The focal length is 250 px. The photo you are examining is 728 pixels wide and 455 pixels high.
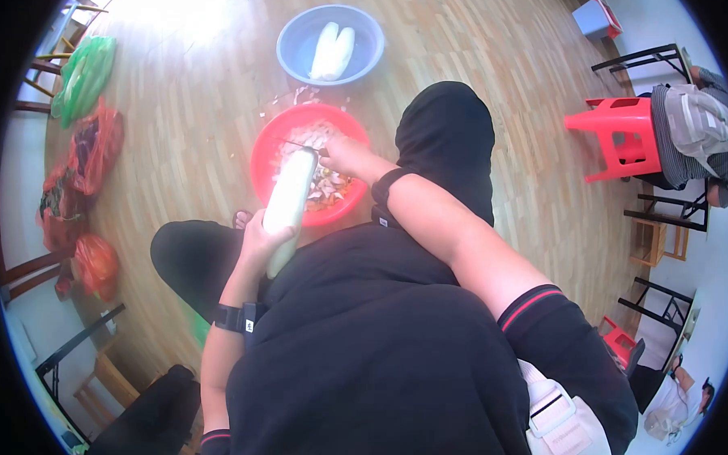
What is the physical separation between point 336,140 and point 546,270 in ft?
3.421

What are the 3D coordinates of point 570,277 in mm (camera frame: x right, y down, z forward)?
(1041, 258, 918)

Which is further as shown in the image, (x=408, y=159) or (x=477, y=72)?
(x=477, y=72)

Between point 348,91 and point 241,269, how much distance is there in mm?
608

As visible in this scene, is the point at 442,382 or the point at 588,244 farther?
the point at 588,244

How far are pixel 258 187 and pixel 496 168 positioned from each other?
2.544 ft

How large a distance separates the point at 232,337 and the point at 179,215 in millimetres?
604

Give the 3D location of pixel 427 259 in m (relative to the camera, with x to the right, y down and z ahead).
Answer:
(0.078, 0.039, 0.298)

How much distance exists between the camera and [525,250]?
84.9cm

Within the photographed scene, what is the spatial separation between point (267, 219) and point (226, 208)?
0.399m

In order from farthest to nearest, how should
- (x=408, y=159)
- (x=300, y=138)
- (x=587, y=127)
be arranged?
1. (x=587, y=127)
2. (x=300, y=138)
3. (x=408, y=159)

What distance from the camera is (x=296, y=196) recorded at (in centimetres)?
40.8

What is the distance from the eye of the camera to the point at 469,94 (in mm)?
314

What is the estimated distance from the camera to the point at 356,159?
0.385 m

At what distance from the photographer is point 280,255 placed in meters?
0.379

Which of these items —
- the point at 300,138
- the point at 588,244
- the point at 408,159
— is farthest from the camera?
the point at 588,244

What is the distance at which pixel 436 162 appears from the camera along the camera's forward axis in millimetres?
333

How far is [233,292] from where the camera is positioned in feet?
1.037

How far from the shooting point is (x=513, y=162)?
0.786 meters

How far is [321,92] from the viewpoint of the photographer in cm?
67.5

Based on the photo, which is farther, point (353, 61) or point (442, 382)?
point (353, 61)

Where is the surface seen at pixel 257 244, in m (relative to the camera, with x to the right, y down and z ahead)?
(-0.157, 0.025, 0.346)

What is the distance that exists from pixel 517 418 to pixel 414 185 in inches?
11.04
